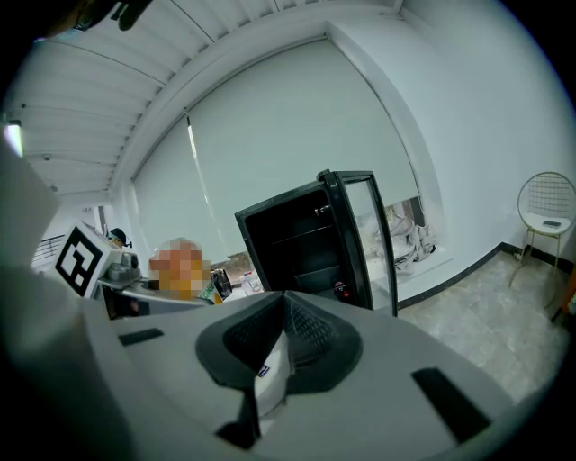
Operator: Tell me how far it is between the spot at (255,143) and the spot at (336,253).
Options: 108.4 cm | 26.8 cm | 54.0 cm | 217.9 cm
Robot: 108.4 cm
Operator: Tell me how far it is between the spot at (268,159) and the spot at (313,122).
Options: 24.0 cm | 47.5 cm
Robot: 47.5 cm
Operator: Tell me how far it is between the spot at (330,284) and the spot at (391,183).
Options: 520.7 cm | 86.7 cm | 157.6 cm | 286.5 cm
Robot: 86.7 cm
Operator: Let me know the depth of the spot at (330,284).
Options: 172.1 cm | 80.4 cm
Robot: 80.4 cm
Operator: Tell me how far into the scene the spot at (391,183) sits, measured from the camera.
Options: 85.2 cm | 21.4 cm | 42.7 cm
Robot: 85.2 cm
